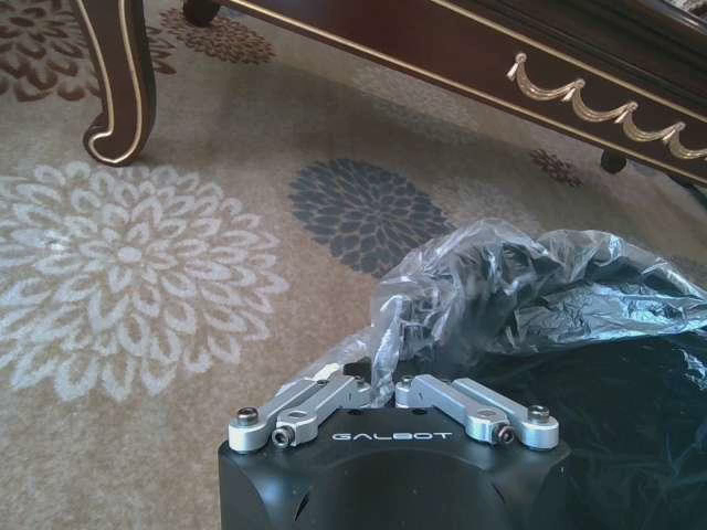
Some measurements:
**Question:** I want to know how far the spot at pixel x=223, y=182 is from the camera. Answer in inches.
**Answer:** The depth is 31.0 in.

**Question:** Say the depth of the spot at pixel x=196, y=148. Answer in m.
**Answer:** That's 0.822 m.

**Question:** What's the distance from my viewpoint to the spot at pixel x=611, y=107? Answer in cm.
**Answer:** Estimated at 68.9 cm.

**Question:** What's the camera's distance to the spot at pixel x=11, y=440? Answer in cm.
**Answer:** Estimated at 42.0 cm.

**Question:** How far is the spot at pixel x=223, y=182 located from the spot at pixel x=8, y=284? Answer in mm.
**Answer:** ~368 mm

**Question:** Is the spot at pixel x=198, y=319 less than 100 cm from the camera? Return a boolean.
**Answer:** True

